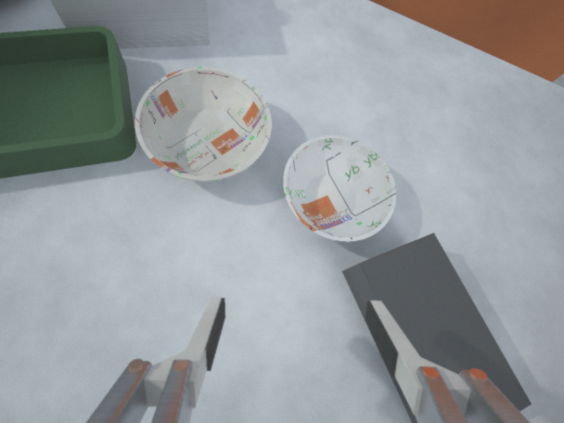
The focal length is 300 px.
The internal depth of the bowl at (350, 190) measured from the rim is 24 millimetres.
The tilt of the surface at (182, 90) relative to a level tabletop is 56°.
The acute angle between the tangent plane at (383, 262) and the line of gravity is 90°.
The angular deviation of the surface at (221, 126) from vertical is 90°.
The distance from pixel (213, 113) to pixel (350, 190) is 139 millimetres.
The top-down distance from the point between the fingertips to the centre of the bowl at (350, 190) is 106 millimetres.
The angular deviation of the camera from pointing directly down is 22°.
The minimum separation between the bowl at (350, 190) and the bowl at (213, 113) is 20 millimetres.
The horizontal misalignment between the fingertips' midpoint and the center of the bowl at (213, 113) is 154 millimetres.
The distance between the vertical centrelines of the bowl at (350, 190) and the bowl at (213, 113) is 117 millimetres.
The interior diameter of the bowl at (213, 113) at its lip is 99 millimetres.
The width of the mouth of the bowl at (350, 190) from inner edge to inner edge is 84 millimetres.
